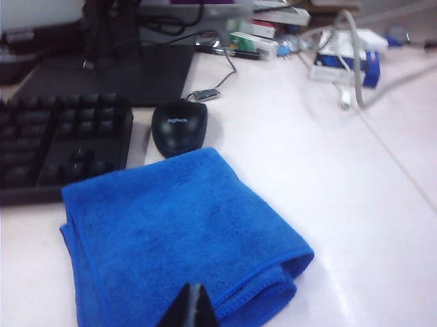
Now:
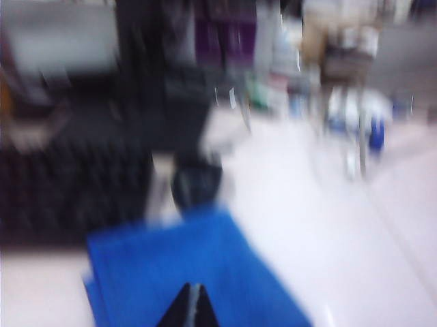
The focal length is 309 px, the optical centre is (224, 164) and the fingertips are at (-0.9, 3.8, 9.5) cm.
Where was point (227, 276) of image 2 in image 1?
[217, 211]
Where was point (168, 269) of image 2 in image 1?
[153, 210]
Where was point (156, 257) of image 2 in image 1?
[138, 200]
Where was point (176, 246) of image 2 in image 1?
[159, 186]
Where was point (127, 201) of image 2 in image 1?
[104, 152]
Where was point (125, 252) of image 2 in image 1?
[103, 196]
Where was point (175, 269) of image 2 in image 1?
[159, 210]
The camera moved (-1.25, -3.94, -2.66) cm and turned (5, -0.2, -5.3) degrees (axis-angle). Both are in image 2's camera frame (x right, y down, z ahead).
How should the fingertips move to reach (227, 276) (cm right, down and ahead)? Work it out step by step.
Match in image 1: (217, 211)
Lens distortion: small
Corrected for the turn = (217, 211) rotated by (-5, 0.2, 5.3) degrees = (212, 238)
Disparity in y = 238 - 276 = -38 px
Pixels from centre = 238 - 164 = 74 px
Depth = (focal length * move down - pixels from centre * move ahead) / disparity = (309 * (-3.94) - 74 * (-2.66)) / (-38) = (-1217.46 - (-196.84)) / (-38) = -1020.62 / (-38) = 26.9 cm
Right of the camera = (x - centre x) * depth / focal length = (227 - 224) * 26.9 / 309 = 0.3 cm
Down from the camera = (y - centre y) * depth / focal length = (276 - 164) * 26.9 / 309 = 9.8 cm
Offset = (right, down, depth) - fingertips = (0.3, 9.8, 26.9) - (-0.9, 3.8, 9.5) = (1.2, 6.0, 17.4) cm
Between the fingers? no
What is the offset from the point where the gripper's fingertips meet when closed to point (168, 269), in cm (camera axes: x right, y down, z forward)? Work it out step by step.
Match in image 1: (153, 210)
Lens distortion: small
Corrected for the turn = (153, 210) rotated by (-5, 0.2, 5.3) degrees = (148, 231)
Disparity in y = 231 - 269 = -38 px
Pixels from centre = 231 - 164 = 67 px
Depth = (focal length * move down - pixels from centre * move ahead) / disparity = (309 * (-3.94) - 67 * (-2.66)) / (-38) = (-1217.46 - (-178.22)) / (-38) = -1039.24 / (-38) = 27.3 cm
Right of the camera = (x - centre x) * depth / focal length = (168 - 224) * 27.3 / 309 = -4.9 cm
Down from the camera = (y - centre y) * depth / focal length = (269 - 164) * 27.3 / 309 = 9.3 cm
Offset = (right, down, depth) - fingertips = (-4.9, 9.3, 27.3) - (-0.9, 3.8, 9.5) = (-4.0, 5.5, 17.8) cm
Between the fingers? no
